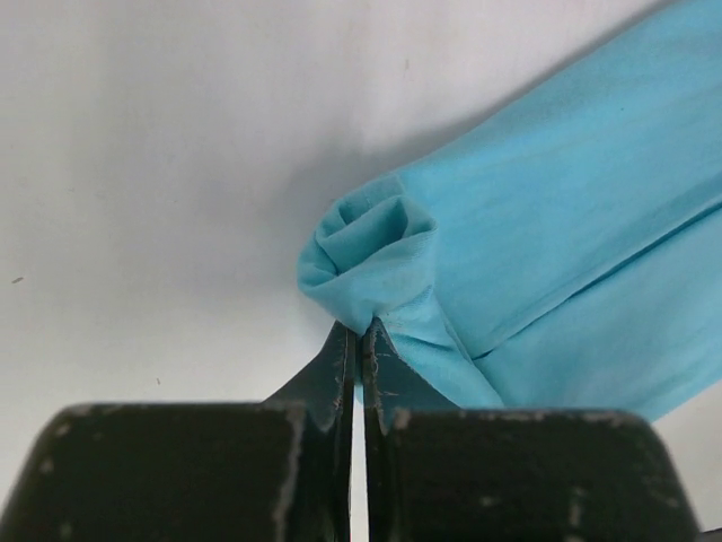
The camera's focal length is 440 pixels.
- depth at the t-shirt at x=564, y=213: 183 mm
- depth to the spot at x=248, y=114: 141 mm
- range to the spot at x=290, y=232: 158 mm
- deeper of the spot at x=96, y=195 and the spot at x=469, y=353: the spot at x=469, y=353
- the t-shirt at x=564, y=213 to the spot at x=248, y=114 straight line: 127 mm
